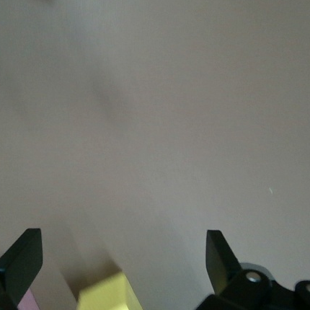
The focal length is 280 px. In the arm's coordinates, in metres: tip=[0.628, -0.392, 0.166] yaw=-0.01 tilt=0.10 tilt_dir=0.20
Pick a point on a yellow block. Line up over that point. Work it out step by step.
Yellow block: at (106, 292)
Spot straight below the gripper: (118, 183)
Offset right in the image ≈ -0.017 m
Offset up in the image ≈ -0.126 m
Image right, in the arm's axes = (cos(yaw), sin(yaw)) = (cos(-0.01), sin(-0.01)) = (1.000, -0.010)
Image up, in the arm's axes = (-sin(yaw), cos(yaw)) = (0.010, 1.000)
Move = offset right × image right + offset up × image up = -0.017 × (1.000, -0.010) + (-0.126) × (0.010, 1.000) = (-0.018, -0.126) m
New position = tip + move = (0.628, -0.392) + (-0.018, -0.126) = (0.610, -0.518) m
Length of the move = √((-0.018)² + (-0.126)²) = 0.127 m
Already lined up (within 0.02 m)? 0.127 ≥ 0.02, so no
